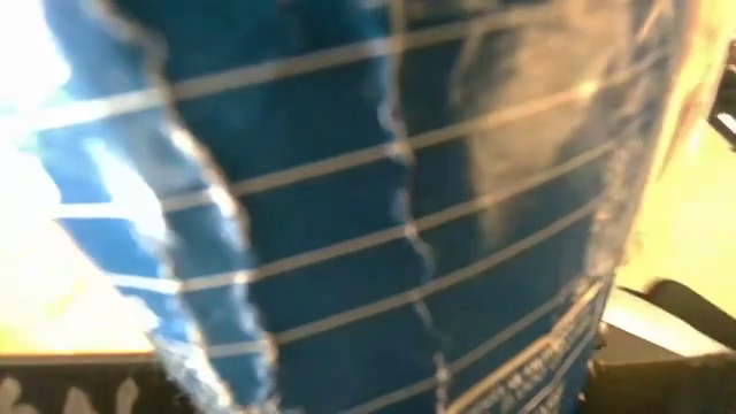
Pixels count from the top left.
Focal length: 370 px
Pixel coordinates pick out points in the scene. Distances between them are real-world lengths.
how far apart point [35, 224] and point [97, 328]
About 0.106 m
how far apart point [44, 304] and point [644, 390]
About 0.418 m
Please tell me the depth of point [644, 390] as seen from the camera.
About 0.044 m
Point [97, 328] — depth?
About 0.320 m
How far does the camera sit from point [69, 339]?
About 0.315 m
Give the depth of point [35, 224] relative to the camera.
About 0.321 m
